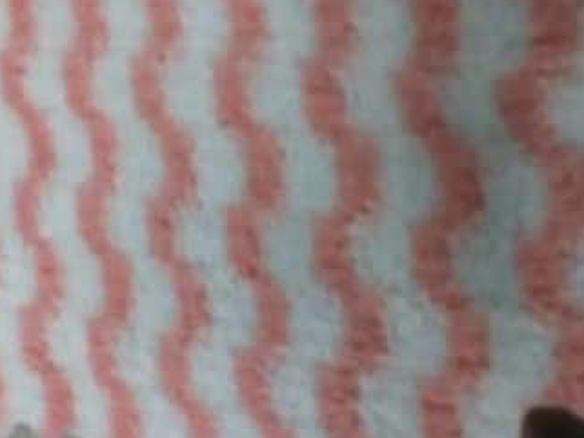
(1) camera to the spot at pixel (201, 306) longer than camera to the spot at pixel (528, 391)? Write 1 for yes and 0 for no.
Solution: 1
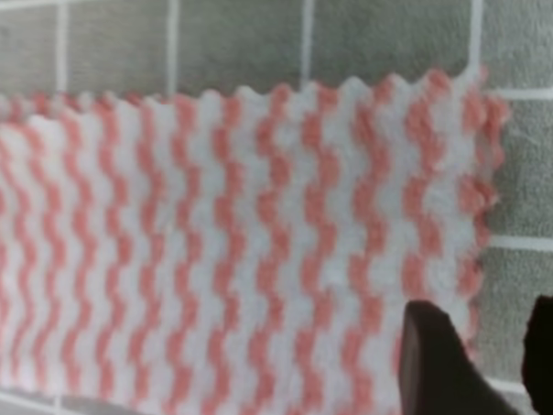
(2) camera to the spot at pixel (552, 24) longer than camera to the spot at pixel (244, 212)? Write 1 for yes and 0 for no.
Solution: 0
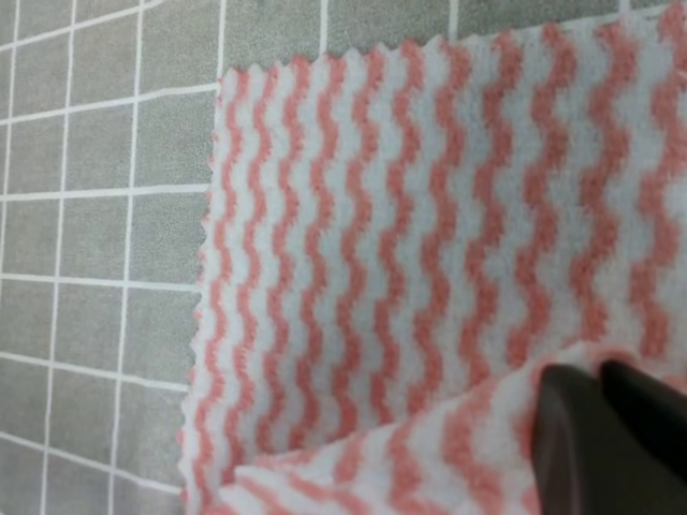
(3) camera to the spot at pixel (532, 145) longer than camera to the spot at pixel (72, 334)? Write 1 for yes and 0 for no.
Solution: 0
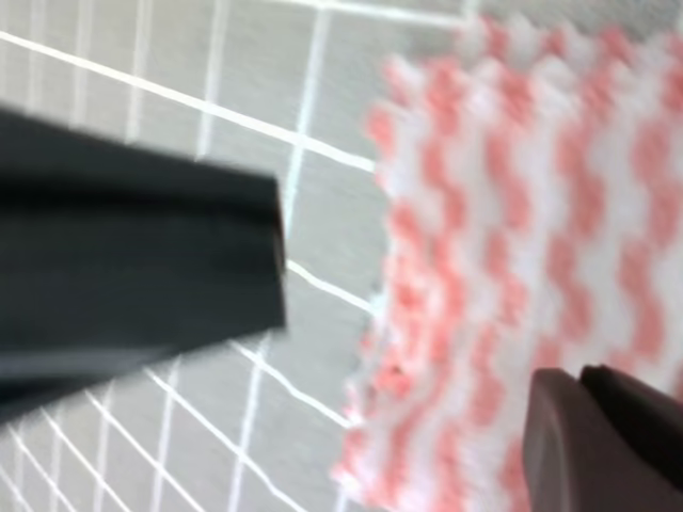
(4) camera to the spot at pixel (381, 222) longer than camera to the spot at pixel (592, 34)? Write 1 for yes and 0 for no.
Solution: 1
